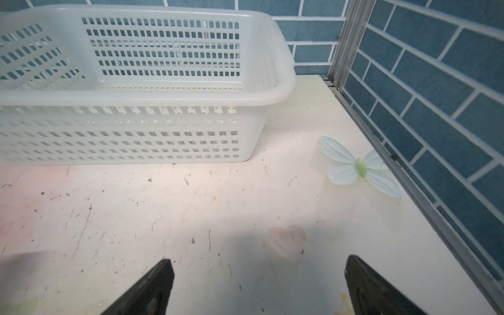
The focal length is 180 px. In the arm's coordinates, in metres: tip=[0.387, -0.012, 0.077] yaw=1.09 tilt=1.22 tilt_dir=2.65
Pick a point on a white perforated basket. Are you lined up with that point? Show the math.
White perforated basket: at (126, 83)
Spot straight below the gripper: (252, 292)
Error right in the picture ≈ -0.240 m
Error up in the picture ≈ 0.311 m
Picture right, in the arm's axes = (cos(yaw), sin(yaw)) = (cos(1.09), sin(1.09)) = (0.462, 0.887)
Picture up, in the arm's axes = (-sin(yaw), cos(yaw)) = (-0.887, 0.462)
Move = error right × picture right + error up × picture up = -0.240 × (0.462, 0.887) + 0.311 × (-0.887, 0.462) = (-0.387, -0.069) m
Target = tip + move = (0.387, -0.012) + (-0.387, -0.069) = (0.000, -0.081) m
Distance to move = √((-0.387)² + (-0.069)²) = 0.393 m
Lined up (within 0.02 m)? 0.393 ≥ 0.02, so no
